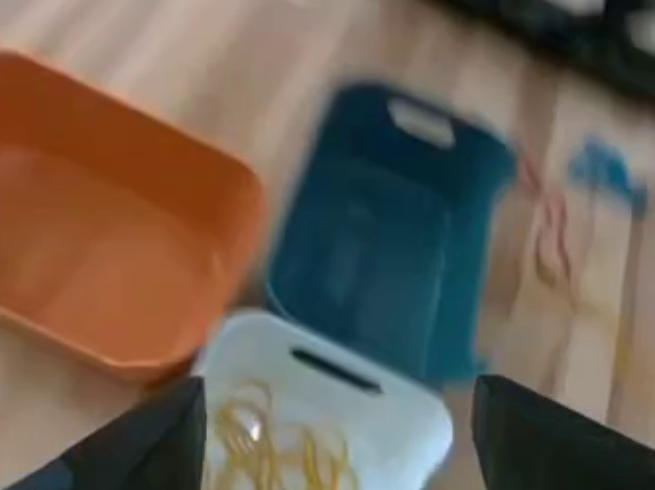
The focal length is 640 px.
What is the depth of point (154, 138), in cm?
39.6
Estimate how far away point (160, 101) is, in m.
0.50
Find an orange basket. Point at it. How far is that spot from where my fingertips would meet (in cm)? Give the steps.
Where the fingertips would meet: at (348, 408), depth ≈ 11.0 cm
Orange basket: at (56, 209), depth ≈ 42.7 cm
Ahead = object depth − fingertip depth = 42.7 − 11.0 = 31.7 cm
Right of the fingertips ≈ -16.7 cm
Down from the fingertips ≈ -7.8 cm
Straight-line distance = √(ahead² + right² + down²) = √(31.7² + (-16.7)² + (-7.8)²) = 36.7 cm
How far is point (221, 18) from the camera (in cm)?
55.2
